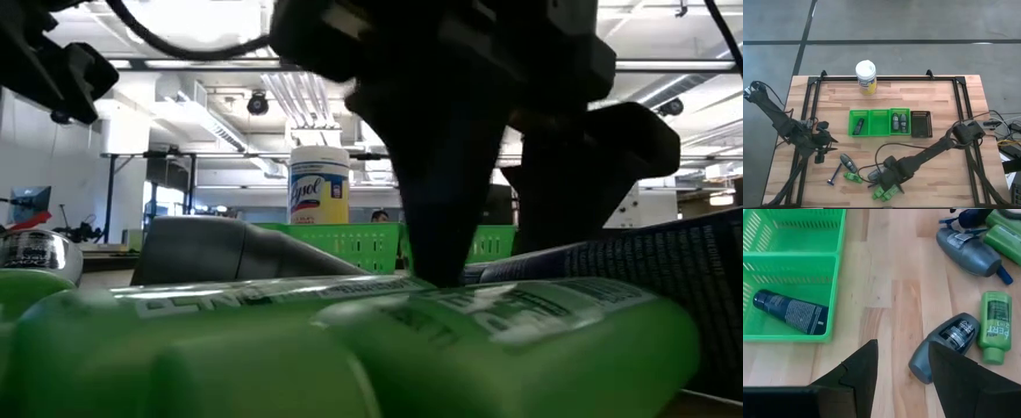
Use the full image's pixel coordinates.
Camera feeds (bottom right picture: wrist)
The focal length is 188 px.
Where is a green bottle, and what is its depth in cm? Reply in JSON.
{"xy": [995, 326], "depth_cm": 23.5}
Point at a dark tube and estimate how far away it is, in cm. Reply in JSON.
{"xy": [791, 312], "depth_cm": 23.4}
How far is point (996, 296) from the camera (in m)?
0.25
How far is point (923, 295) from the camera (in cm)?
28.0
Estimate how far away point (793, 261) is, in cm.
24.5
